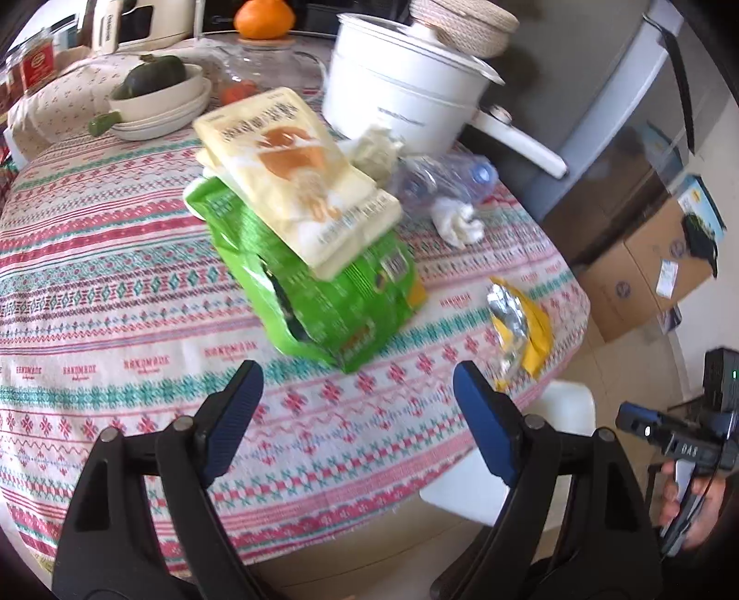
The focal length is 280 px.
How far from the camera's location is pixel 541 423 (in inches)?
2.63

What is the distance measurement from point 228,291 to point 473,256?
10.42 inches

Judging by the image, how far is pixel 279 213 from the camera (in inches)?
6.78

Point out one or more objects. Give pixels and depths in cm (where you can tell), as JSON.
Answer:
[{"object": "cream pouch", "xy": [296, 175], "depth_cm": 18.0}, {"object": "grey fridge", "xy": [614, 115]}, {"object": "green snack bag", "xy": [324, 295], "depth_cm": 18.2}, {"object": "green vegetable", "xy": [157, 77]}, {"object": "yellow wrapper", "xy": [520, 325], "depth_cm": 23.8}, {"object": "white pot", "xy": [393, 87], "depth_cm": 26.7}]

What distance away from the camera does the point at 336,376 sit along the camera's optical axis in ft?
0.681

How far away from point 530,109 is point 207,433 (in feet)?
2.209

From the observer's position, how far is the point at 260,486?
5.89 inches

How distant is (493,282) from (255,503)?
315mm

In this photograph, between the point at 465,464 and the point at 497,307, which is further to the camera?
the point at 465,464

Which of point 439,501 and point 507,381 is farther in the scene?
point 439,501

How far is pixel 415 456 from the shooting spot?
0.626ft

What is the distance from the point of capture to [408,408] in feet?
0.688

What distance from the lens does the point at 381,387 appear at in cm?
21.3

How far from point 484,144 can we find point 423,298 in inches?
20.34

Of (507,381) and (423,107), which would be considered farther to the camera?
(423,107)

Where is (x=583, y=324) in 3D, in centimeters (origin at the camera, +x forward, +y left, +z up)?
(30.1, -31.4, -4.6)

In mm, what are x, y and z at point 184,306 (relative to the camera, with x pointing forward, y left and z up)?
(197, 138, -12)

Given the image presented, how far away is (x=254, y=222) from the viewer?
0.176 meters
